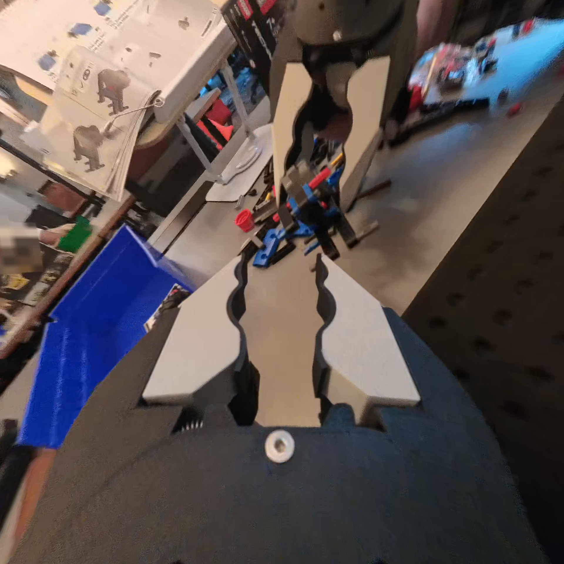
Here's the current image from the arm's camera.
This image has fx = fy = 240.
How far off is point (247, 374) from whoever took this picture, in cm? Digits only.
22.8
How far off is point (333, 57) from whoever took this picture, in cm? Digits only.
17.2
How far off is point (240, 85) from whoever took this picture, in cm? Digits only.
443.5
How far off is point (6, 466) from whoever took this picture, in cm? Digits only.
32.4
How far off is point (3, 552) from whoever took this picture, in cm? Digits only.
27.0
